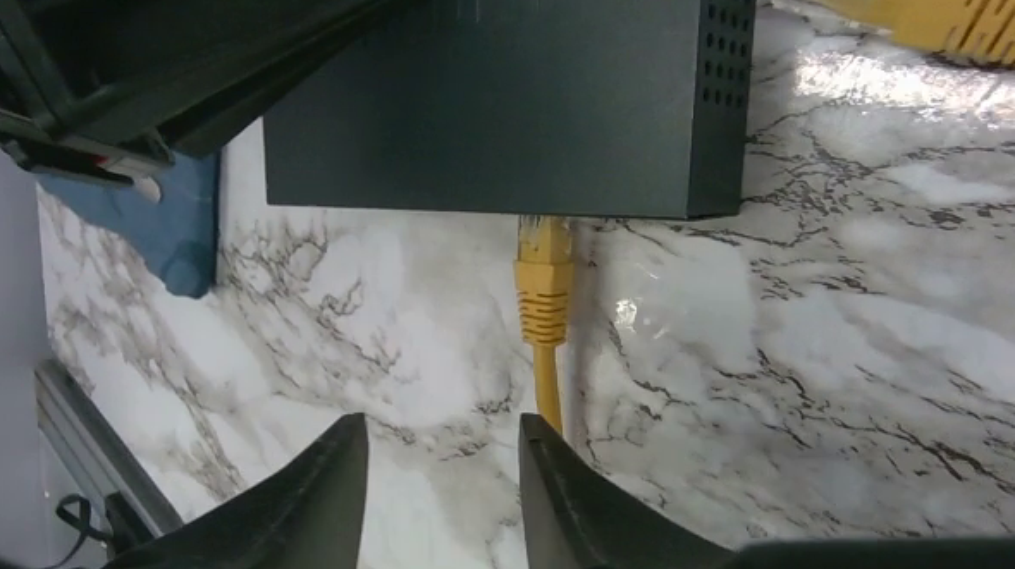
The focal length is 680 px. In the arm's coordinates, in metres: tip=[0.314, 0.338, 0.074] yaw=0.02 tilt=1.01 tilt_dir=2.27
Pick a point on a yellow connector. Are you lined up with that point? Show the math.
Yellow connector: pixel (546, 262)
Spot straight below the gripper: (584, 390)
Gap right in the picture ~ 0.001 m
Gap up in the picture ~ 0.036 m
Picture right, in the arm's axes = (cos(yaw), sin(yaw)) = (cos(0.02), sin(0.02)) = (1.000, 0.020)
Picture up, in the arm's axes = (-sin(yaw), cos(yaw)) = (-0.020, 1.000)
Move = gap right * picture right + gap up * picture up = 0.001 * (1.000, 0.020) + 0.036 * (-0.020, 1.000) = (0.000, 0.036) m
New position = tip + move = (0.314, 0.338) + (0.000, 0.036) = (0.314, 0.374) m
Length of the move = sqrt(0.000**2 + 0.036**2) = 0.036 m
Lined up (within 0.02 m)? 0.036 >= 0.02, so no
